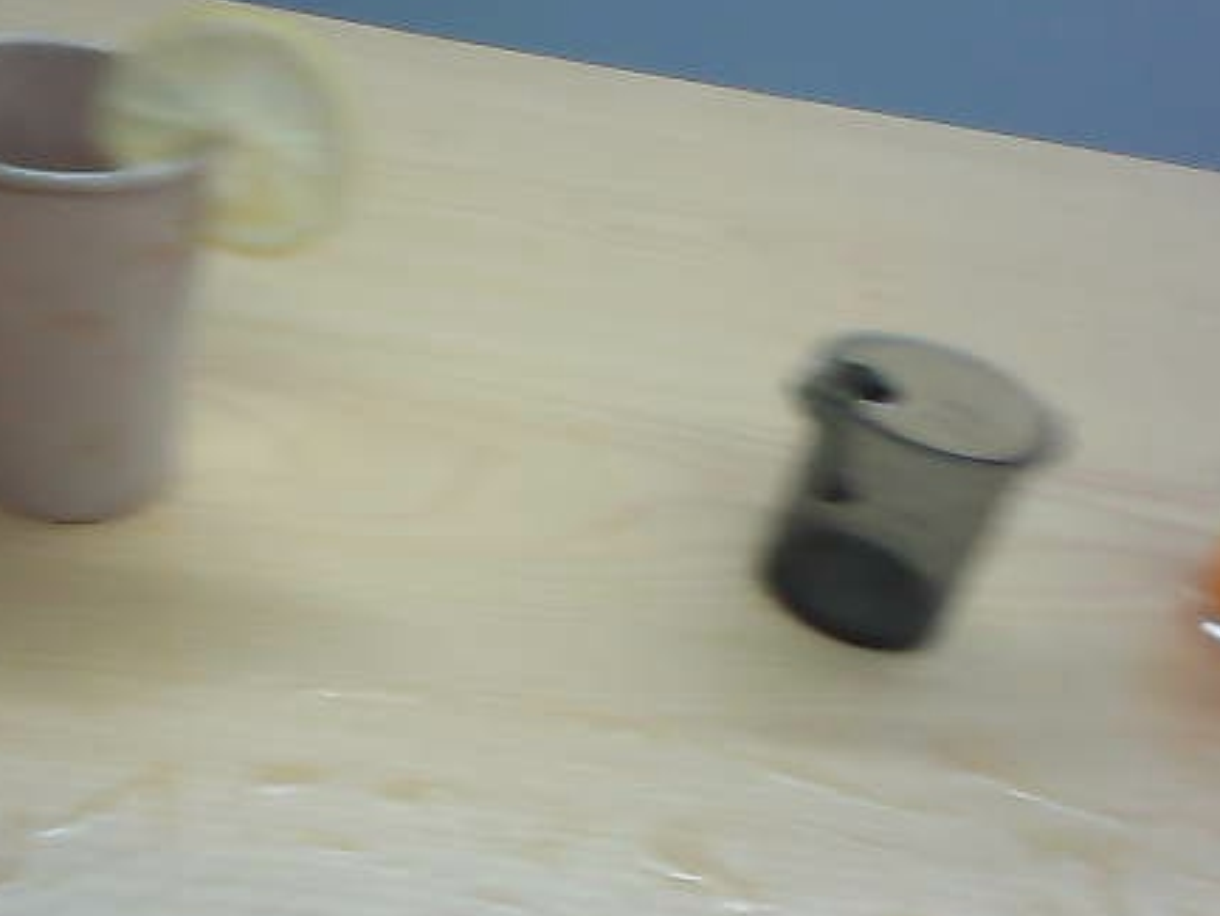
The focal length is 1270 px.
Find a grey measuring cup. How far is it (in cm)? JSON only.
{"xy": [872, 500], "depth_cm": 30.4}
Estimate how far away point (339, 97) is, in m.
0.564
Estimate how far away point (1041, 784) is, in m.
0.299
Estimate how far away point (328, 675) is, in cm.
28.6
